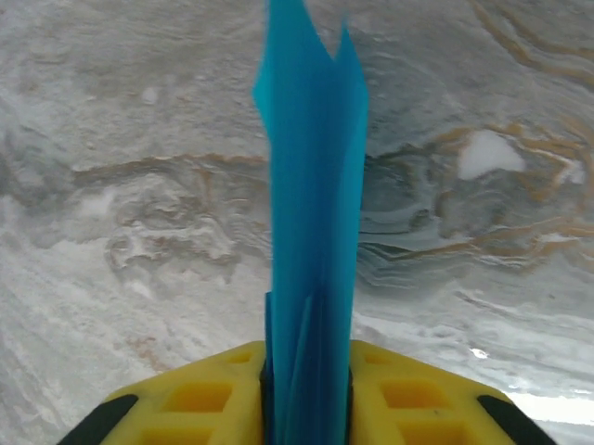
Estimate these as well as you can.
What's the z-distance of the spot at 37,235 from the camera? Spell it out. twenty-seven centimetres
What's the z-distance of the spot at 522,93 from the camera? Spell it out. thirteen centimetres
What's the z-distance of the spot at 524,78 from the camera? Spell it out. thirteen centimetres
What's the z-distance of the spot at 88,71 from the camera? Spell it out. twenty-three centimetres
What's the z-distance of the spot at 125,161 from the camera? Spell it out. twenty-two centimetres
